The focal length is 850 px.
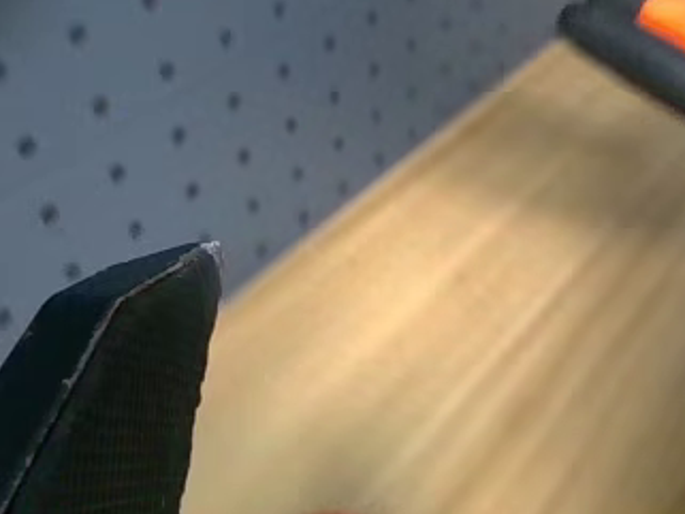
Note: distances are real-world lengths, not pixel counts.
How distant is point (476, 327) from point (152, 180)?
129mm

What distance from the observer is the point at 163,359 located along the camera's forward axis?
0.09 meters

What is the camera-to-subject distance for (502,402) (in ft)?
0.97

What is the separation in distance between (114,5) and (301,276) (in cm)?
13.3

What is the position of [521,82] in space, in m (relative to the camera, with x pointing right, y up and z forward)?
(0.091, 0.089, 0.417)

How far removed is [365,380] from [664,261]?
13.3cm

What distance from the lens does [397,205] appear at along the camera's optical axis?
364 millimetres

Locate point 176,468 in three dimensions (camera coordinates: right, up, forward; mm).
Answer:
(-17, -22, 90)

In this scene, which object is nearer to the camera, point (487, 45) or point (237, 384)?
point (237, 384)

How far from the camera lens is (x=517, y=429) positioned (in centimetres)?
28.9

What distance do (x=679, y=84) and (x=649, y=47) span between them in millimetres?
13

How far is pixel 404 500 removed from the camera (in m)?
0.28

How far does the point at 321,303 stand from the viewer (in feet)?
1.08

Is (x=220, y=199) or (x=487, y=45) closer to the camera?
(x=220, y=199)

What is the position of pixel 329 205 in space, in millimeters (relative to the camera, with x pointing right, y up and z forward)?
(-5, 23, 372)

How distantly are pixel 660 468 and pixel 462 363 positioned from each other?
0.08 m

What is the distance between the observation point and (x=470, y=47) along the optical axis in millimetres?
410

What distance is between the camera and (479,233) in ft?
1.15

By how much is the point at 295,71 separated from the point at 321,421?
0.13 metres

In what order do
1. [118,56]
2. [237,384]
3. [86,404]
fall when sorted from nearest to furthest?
[86,404], [118,56], [237,384]

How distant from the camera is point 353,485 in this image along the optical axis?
0.920 feet

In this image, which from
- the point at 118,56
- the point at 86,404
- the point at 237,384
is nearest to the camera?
the point at 86,404
